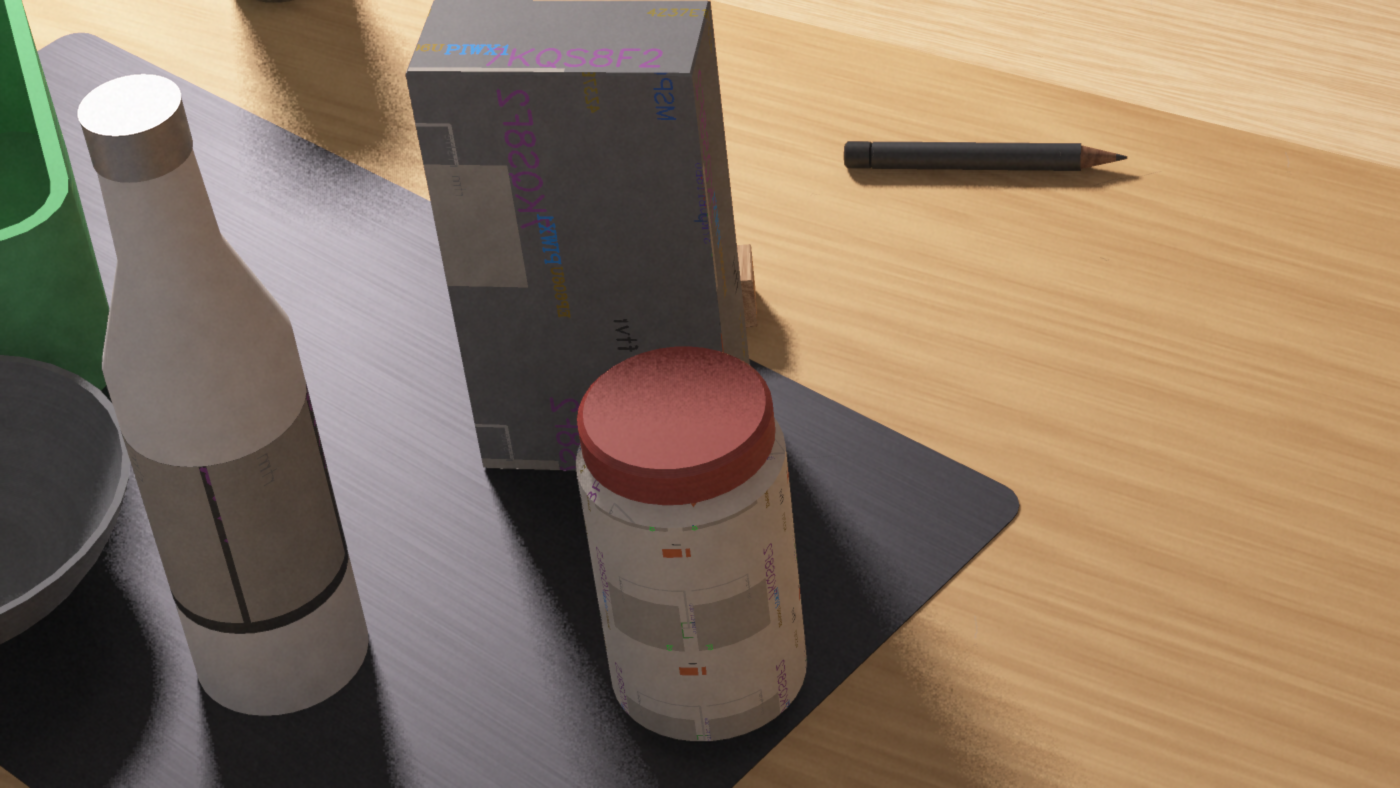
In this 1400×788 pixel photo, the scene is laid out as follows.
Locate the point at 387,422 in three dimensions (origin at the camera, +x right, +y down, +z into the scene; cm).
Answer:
(-11.7, 1.1, 103.9)

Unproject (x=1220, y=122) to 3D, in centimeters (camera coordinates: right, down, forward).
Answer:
(40.1, -20.9, 212.9)

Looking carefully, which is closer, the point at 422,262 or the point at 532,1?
the point at 532,1

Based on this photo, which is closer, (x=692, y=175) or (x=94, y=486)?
(x=692, y=175)

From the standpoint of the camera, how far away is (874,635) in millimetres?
934

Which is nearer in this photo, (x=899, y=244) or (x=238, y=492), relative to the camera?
(x=238, y=492)

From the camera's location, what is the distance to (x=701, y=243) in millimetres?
928

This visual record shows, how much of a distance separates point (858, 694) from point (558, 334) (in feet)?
0.542

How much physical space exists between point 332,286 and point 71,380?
134 mm

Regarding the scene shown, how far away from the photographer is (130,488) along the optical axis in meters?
1.025

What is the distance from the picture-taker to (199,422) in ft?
2.771

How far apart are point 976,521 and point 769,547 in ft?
0.449

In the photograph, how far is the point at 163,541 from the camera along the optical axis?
0.891 metres

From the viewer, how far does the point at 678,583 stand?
0.850 metres

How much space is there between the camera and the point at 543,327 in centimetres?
96.4

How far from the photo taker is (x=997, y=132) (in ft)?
3.743

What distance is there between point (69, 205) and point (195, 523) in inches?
8.00
